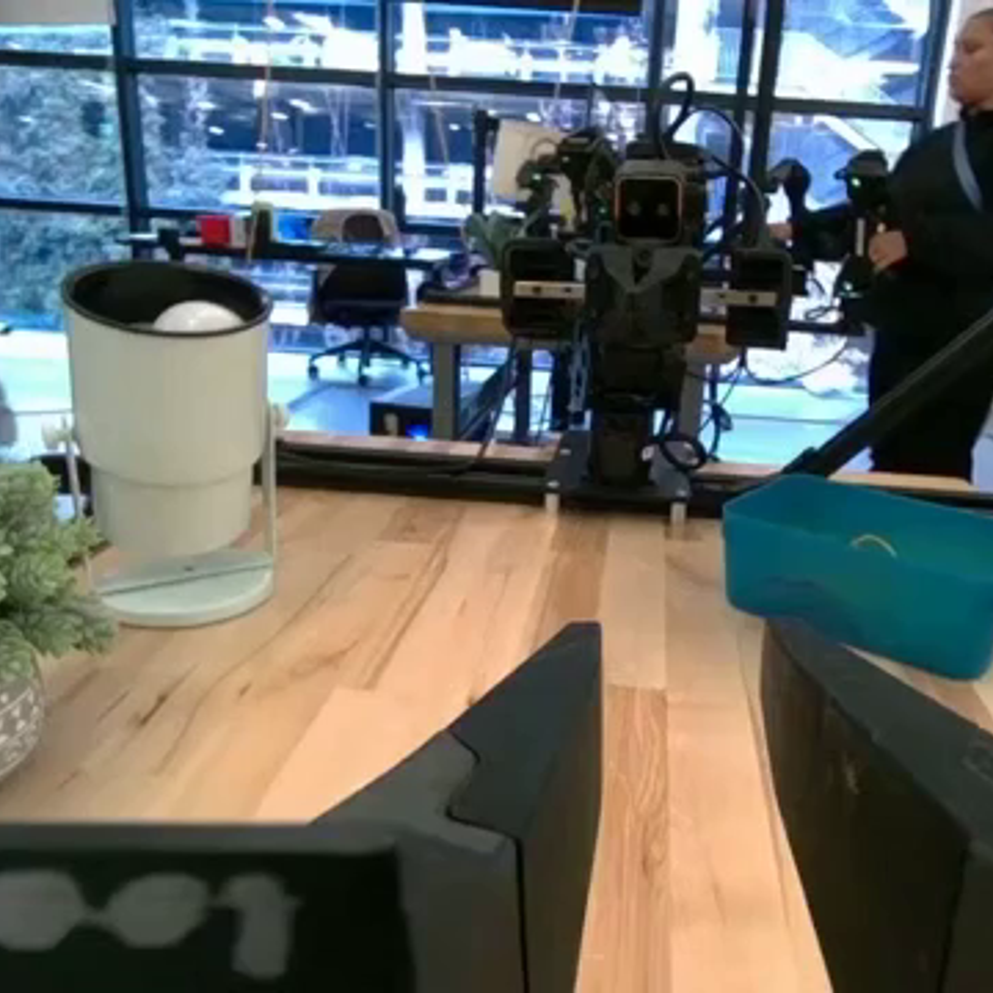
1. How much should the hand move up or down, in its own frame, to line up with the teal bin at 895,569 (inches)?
Shift 6 inches down.
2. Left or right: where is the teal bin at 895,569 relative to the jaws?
I'm going with right.
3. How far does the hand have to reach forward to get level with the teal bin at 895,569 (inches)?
About 15 inches.
